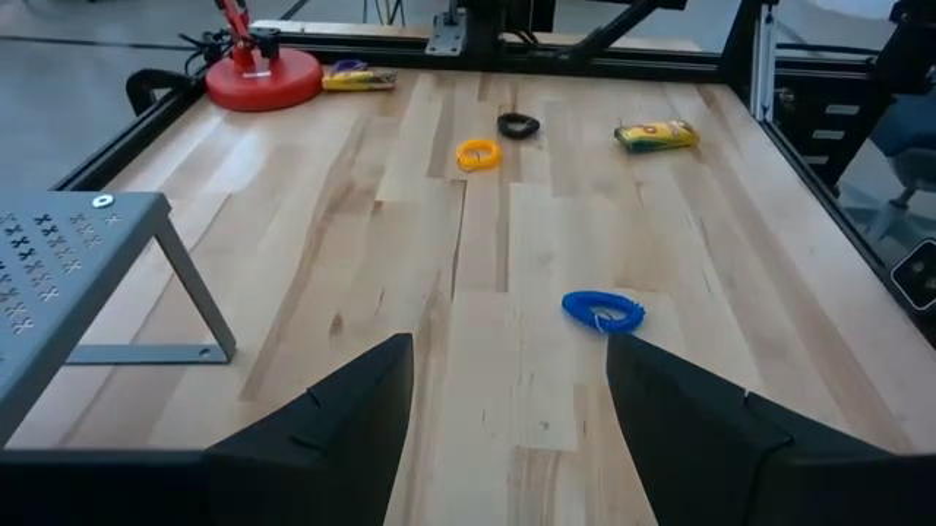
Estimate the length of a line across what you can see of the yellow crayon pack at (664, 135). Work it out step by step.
Real size ≈ 9.3 cm
Edge pixels: (618, 141), (695, 132)
Apparent size = √((695 - 618)² + (141 - 132)²) = 78 px
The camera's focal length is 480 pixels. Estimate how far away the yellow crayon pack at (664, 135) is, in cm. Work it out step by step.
Distance from the camera = focal length · real size / apparent size = 480 · 9.3 / 78 = 57.2 cm
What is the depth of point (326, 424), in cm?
6.3
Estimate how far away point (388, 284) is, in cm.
38.1
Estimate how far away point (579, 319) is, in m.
0.356
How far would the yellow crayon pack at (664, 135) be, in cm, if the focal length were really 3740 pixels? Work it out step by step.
Distance from the camera = focal length · real size / apparent size = 3740 · 9.3 / 78 = 445.9 cm
